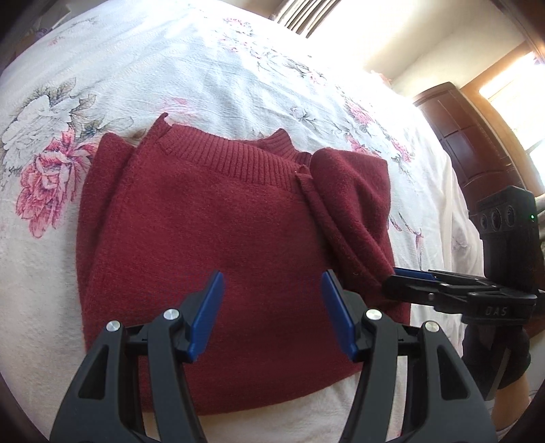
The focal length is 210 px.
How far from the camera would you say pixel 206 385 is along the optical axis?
115 millimetres

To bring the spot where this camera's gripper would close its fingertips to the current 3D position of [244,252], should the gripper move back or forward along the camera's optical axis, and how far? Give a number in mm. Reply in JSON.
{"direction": "forward", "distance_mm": 51}

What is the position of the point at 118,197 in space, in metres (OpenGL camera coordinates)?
(-0.122, 0.021, -0.130)

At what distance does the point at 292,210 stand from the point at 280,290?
3.24 inches

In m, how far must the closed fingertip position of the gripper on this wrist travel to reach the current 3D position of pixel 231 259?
0.056

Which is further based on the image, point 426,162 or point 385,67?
point 385,67

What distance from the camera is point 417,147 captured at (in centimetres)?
72.1

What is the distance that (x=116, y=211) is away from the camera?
0.127 metres

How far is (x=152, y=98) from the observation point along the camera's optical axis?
22.2 cm

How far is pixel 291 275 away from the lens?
0.186m

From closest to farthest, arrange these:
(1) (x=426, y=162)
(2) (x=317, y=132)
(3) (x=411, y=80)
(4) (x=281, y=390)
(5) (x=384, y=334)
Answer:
(5) (x=384, y=334), (4) (x=281, y=390), (2) (x=317, y=132), (1) (x=426, y=162), (3) (x=411, y=80)

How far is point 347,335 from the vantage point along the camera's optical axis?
70 millimetres

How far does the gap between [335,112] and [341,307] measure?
0.548m

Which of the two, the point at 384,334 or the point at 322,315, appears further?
the point at 322,315

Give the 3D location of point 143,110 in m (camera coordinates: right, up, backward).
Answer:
(-0.173, 0.150, -0.207)

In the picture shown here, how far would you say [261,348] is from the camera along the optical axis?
15.0 centimetres

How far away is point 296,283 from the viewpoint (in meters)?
0.184

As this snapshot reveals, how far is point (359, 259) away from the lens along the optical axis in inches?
6.76

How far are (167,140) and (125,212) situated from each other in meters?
0.088

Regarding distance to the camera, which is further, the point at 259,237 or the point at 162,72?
the point at 162,72

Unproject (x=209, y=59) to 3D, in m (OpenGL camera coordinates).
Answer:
(-0.140, 0.358, -0.337)

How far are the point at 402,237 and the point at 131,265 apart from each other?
0.450m

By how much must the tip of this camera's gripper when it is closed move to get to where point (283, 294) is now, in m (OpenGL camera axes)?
(0.009, -0.028, -0.045)

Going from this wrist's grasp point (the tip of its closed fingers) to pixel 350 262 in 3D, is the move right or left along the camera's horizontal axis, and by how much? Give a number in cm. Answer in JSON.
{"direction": "right", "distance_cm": 6.8}

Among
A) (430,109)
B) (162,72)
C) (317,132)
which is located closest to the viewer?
(162,72)

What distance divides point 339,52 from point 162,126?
1.743 meters

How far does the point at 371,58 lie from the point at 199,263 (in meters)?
2.011
